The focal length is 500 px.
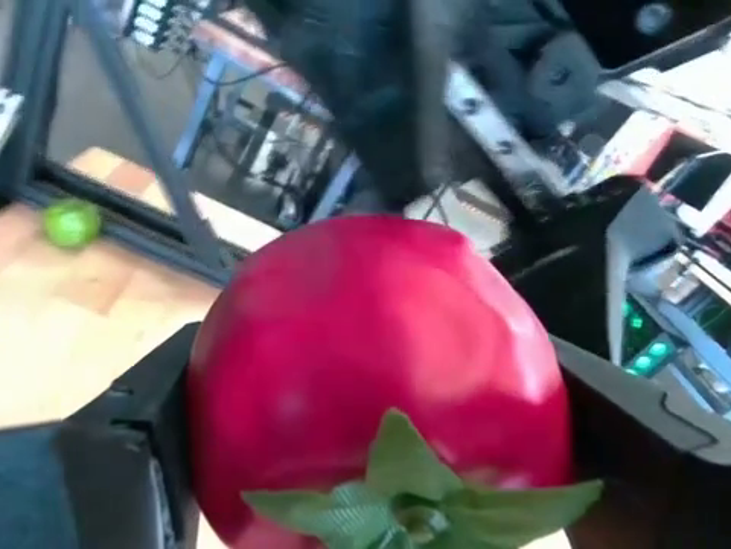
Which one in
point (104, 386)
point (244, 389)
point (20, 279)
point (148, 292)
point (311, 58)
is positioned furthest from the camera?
point (148, 292)

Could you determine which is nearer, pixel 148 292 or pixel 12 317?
pixel 12 317

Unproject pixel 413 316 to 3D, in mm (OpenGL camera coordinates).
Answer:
(7, -6, -73)

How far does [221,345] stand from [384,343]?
1.03 inches

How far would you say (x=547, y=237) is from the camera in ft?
0.609

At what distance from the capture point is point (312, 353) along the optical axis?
0.071m

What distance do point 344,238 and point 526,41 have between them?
0.116 metres

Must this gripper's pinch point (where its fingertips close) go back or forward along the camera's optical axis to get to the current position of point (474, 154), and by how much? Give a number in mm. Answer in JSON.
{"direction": "forward", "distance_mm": 68}

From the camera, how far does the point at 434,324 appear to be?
2.89 inches

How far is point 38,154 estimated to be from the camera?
1.582 ft

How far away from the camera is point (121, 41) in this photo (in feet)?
1.417

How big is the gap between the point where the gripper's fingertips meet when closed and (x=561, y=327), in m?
0.068

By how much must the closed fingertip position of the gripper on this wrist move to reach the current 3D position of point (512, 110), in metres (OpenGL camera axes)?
(0.047, 0.073, -0.059)

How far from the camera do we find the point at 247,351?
73 mm

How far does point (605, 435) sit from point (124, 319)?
440 millimetres

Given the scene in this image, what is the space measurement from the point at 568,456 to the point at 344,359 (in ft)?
0.130

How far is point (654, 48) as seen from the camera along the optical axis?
0.531ft

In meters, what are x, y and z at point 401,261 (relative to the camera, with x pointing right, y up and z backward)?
(0.005, 0.002, -0.079)

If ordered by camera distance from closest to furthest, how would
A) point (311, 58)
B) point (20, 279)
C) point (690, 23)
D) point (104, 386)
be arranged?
1. point (311, 58)
2. point (690, 23)
3. point (104, 386)
4. point (20, 279)

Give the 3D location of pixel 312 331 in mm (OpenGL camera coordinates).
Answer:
(-8, -8, -72)

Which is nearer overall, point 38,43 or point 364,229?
point 364,229

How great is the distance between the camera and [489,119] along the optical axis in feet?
0.544

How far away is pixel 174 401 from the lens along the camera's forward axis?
0.076 metres

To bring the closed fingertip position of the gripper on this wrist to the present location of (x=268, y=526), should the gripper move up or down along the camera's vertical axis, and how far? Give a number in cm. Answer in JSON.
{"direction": "down", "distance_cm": 1.9}

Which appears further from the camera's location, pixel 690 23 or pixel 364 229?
pixel 690 23

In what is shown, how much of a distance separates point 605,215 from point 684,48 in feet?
0.182

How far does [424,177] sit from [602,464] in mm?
57
